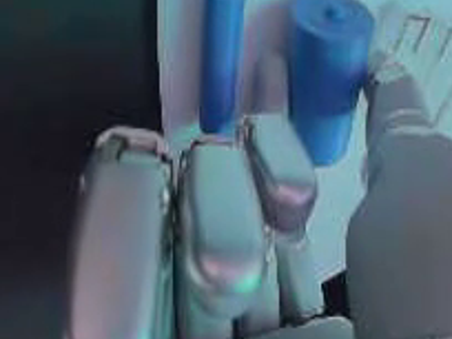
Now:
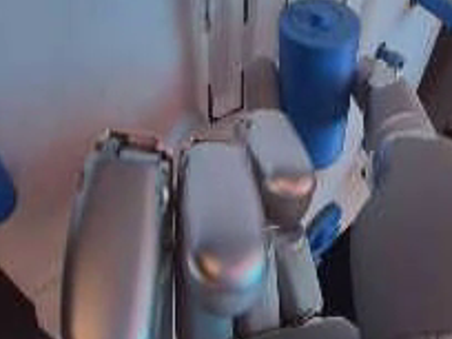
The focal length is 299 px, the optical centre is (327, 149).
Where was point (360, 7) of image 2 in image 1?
out of view
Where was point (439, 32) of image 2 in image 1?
out of view
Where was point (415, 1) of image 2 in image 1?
out of view
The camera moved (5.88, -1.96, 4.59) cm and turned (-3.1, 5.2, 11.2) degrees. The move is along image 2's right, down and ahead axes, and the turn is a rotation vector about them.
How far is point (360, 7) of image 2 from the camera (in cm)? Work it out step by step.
Match in image 1: out of view, so can't triangulate
Depth ≈ 18.5 cm
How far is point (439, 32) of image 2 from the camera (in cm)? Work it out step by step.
Match in image 1: out of view, so can't triangulate
Depth ≈ 32.3 cm
